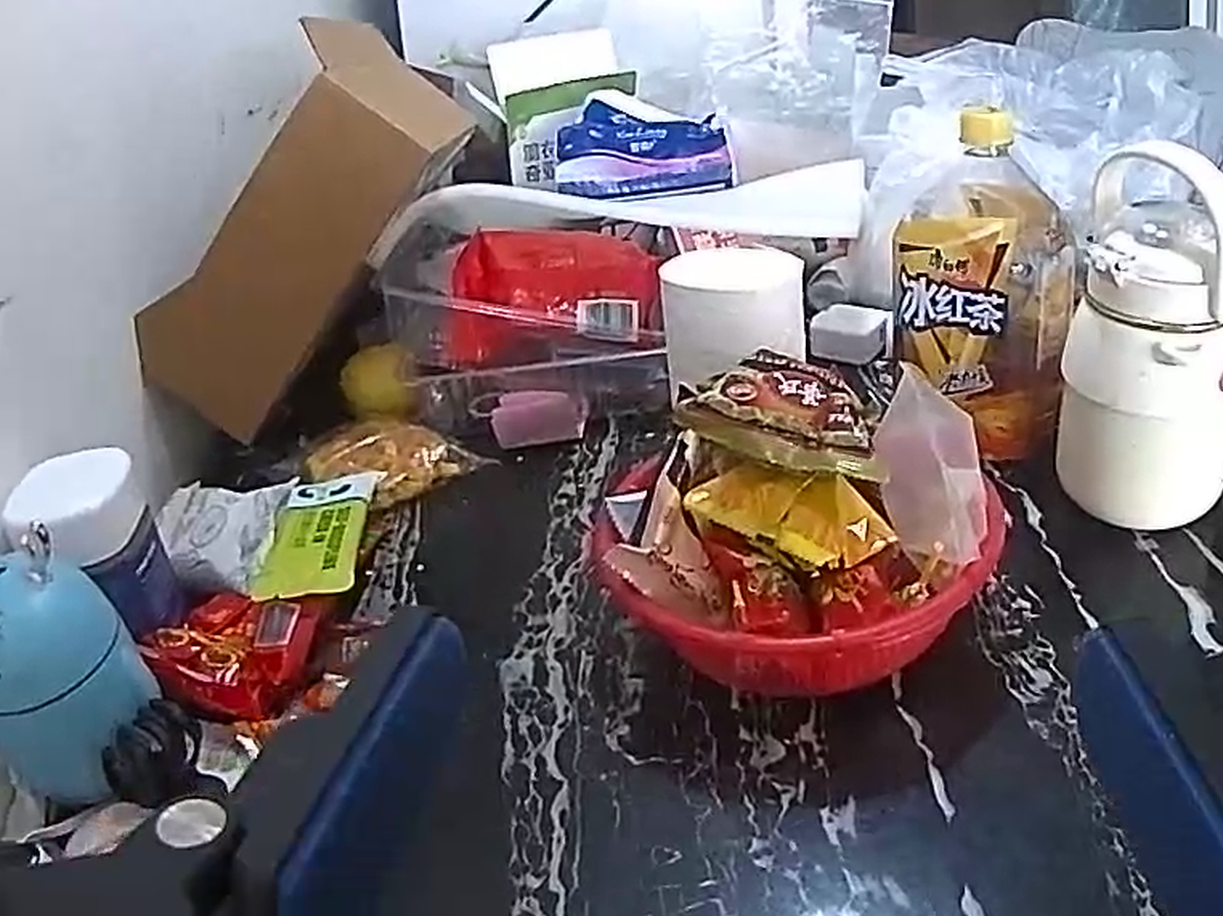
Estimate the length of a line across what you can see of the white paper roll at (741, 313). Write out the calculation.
Real size ≈ 7.4 cm
Opposite edges: (662, 321), (803, 308)
Apparent size = √((803 - 662)² + (321 - 308)²) = 142 px
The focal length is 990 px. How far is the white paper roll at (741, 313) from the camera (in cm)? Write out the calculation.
Distance = focal length · real size / apparent size = 990 · 7.4 / 142 = 51.6 cm
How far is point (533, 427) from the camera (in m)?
0.607
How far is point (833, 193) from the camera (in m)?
0.729
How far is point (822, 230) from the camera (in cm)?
59.9
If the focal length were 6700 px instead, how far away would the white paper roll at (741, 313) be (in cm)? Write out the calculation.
Distance = focal length · real size / apparent size = 6700 · 7.4 / 142 = 349.2 cm
